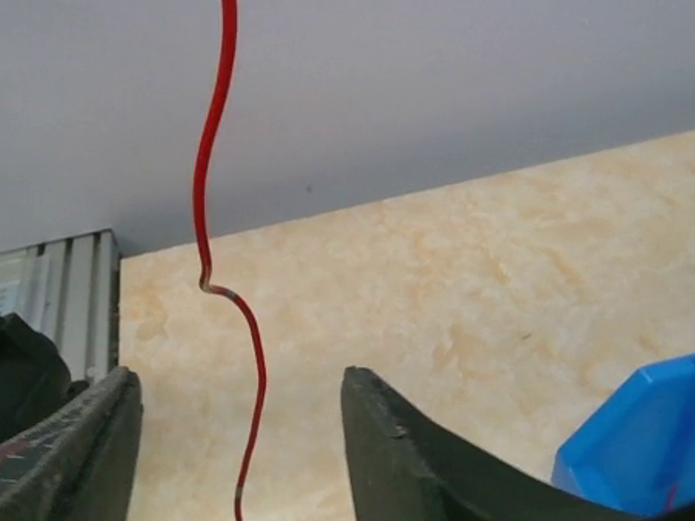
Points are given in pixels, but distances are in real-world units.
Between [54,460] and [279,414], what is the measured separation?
1.319 ft

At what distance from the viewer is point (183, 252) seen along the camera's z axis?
63.6 cm

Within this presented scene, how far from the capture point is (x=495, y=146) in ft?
2.395

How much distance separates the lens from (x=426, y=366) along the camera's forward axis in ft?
1.657

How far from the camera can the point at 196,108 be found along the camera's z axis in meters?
0.618

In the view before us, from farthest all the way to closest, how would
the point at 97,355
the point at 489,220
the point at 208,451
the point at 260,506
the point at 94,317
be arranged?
the point at 489,220, the point at 94,317, the point at 97,355, the point at 208,451, the point at 260,506

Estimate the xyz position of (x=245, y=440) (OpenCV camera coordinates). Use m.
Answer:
(-0.073, 0.128, 0.463)

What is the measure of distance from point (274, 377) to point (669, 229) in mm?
359

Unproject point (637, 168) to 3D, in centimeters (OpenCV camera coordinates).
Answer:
(27.2, -8.6, 67.3)

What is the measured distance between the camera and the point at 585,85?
0.713m

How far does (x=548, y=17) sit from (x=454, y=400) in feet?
1.270

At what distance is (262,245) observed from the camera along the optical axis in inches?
24.93

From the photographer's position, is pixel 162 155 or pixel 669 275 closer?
pixel 669 275

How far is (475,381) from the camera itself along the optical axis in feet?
1.608

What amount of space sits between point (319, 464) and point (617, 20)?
514 mm

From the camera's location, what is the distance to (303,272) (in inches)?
23.49

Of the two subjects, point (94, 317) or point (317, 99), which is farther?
point (317, 99)

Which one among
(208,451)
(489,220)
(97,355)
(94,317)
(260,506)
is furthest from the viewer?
(489,220)

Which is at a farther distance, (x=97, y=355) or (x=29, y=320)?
(x=29, y=320)

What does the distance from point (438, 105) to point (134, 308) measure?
357mm

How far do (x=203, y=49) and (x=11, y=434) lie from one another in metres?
0.382

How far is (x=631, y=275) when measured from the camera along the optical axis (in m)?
0.561

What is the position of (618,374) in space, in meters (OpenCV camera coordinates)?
(0.187, 0.080, 0.486)
